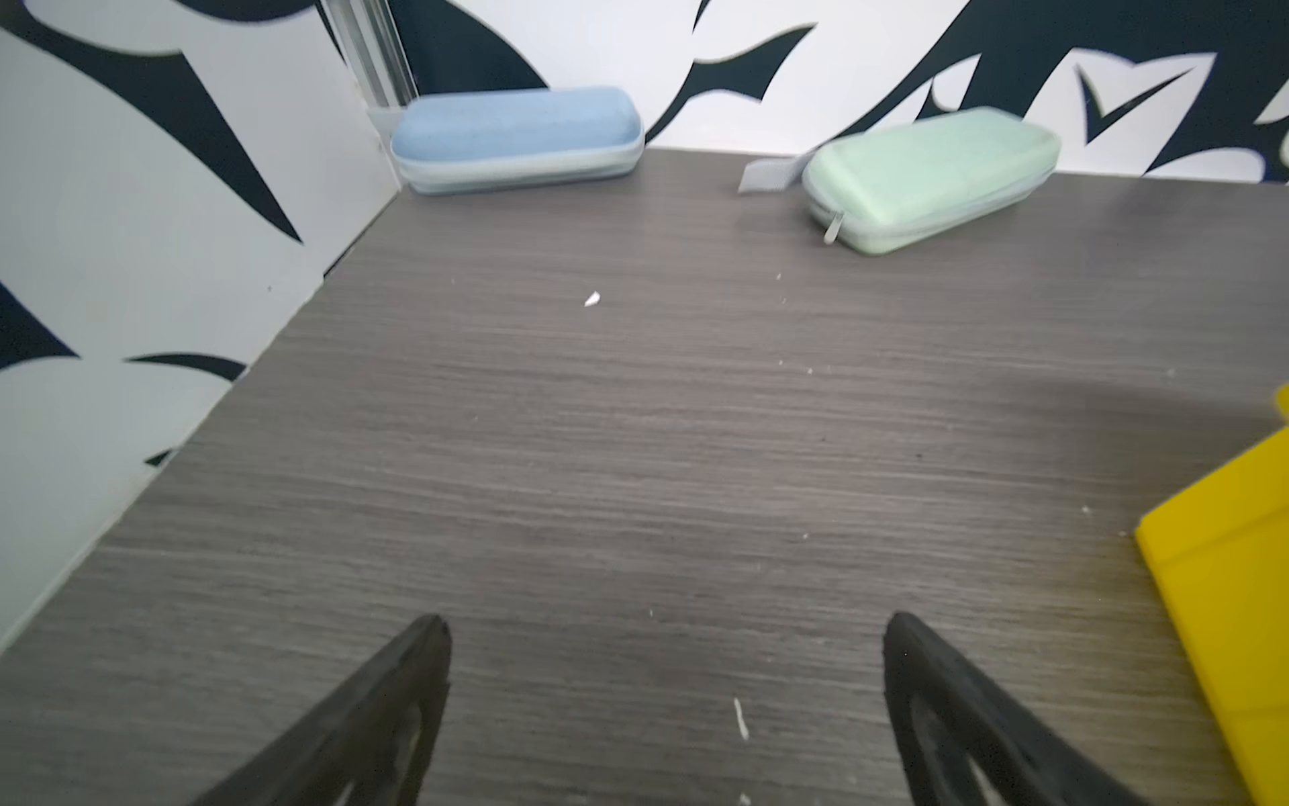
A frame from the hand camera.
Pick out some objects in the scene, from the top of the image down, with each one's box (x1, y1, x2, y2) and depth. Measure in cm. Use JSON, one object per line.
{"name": "light blue pencil case", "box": [391, 87, 644, 194], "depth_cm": 31.3}
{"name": "light green pencil case", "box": [802, 107, 1060, 255], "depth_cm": 28.0}

